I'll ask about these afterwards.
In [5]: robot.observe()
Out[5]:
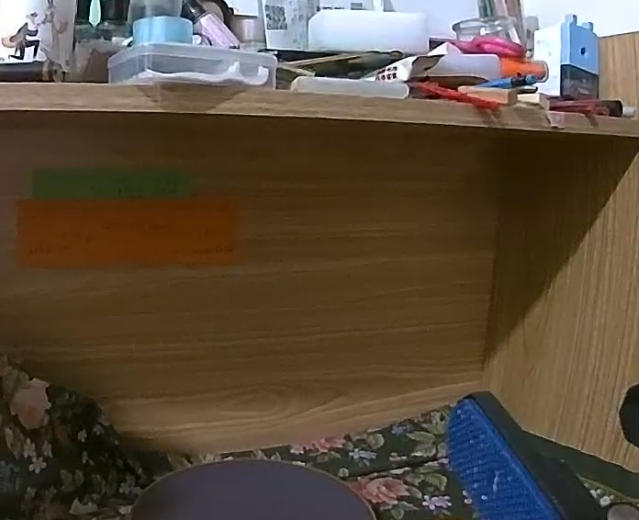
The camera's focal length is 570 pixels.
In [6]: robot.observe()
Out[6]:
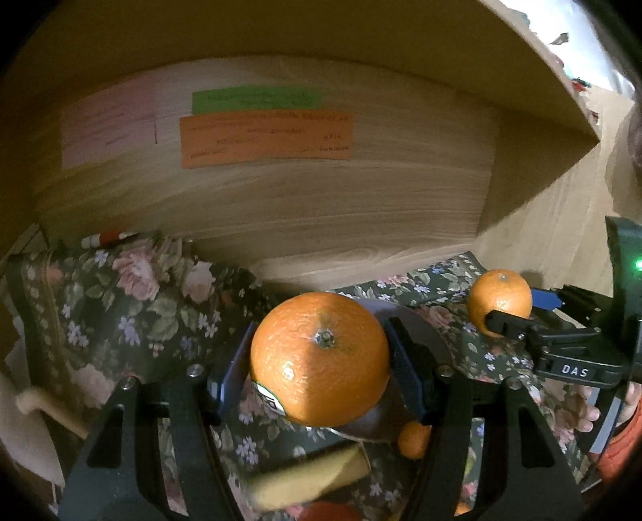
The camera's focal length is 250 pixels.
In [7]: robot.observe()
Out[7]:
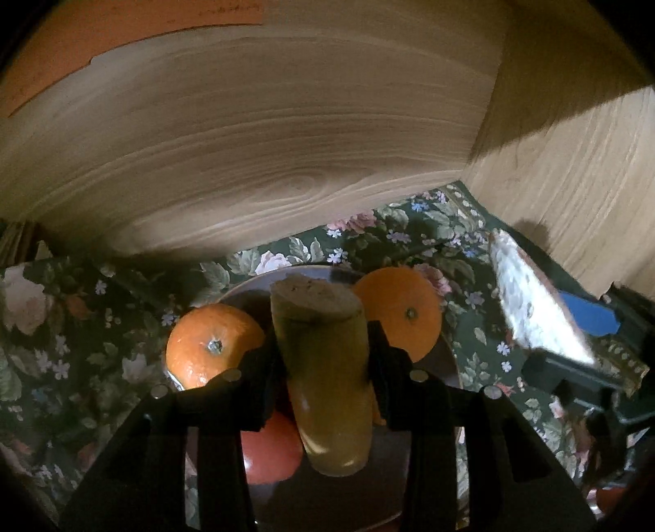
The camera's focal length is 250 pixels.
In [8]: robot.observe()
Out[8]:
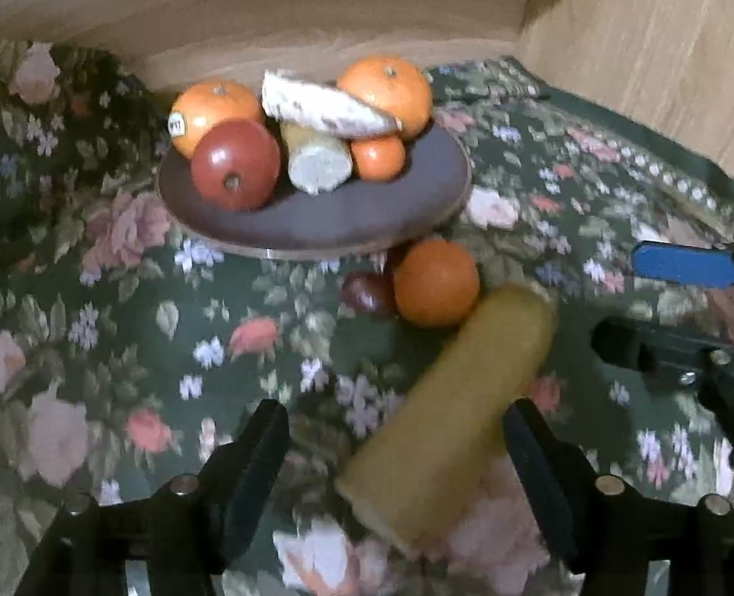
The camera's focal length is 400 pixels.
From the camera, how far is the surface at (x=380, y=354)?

about 6.4 inches

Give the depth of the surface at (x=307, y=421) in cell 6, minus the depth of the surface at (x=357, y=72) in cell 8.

-5.8 inches

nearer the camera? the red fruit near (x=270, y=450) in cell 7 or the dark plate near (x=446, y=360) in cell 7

the red fruit

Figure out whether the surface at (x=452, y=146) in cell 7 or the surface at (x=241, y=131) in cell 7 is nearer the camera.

the surface at (x=241, y=131) in cell 7

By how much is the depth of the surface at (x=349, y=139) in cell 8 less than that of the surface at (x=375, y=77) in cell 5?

5.2 inches

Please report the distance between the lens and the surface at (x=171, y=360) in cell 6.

about 7.7 inches

